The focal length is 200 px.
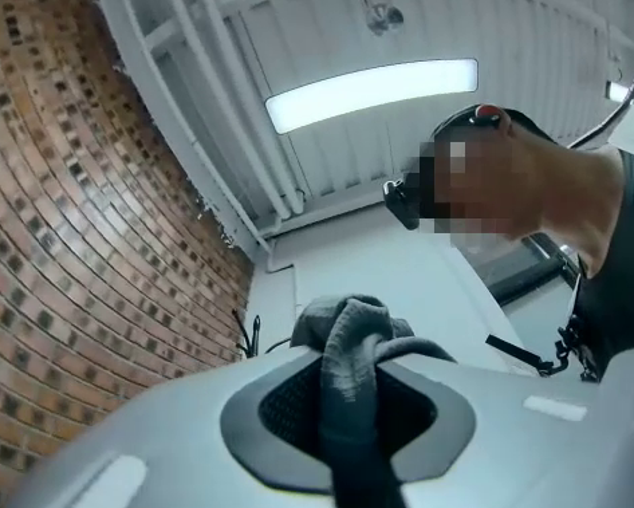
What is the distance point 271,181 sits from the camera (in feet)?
4.277

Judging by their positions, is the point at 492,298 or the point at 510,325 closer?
the point at 510,325

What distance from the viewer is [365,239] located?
135.8 cm

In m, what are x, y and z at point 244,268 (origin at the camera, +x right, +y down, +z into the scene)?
(-0.509, 0.105, 1.397)

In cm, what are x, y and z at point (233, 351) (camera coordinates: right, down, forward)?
(-45.6, 53.0, 101.6)

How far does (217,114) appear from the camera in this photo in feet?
3.819

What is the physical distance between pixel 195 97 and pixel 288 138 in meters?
0.724

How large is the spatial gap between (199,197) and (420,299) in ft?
4.421

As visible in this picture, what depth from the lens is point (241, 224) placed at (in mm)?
1539

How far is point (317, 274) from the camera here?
1288 mm

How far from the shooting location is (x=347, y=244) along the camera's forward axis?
4.524 ft

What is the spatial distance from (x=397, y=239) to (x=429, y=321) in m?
0.592

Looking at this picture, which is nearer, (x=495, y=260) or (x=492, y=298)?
(x=492, y=298)

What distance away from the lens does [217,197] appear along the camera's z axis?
4.211 feet

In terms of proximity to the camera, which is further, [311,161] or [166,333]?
[311,161]

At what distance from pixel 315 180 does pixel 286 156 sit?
0.304 m

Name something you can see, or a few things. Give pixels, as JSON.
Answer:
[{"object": "cloth", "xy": [353, 362]}]

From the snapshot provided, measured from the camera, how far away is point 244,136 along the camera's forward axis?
1055mm
